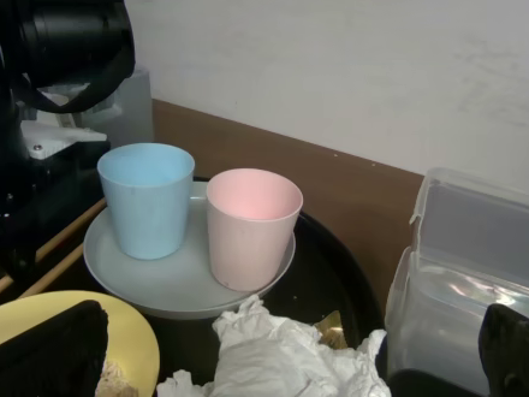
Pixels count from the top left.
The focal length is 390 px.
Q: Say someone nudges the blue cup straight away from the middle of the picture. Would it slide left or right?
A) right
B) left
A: B
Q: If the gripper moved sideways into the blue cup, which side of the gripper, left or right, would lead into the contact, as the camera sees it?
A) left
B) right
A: A
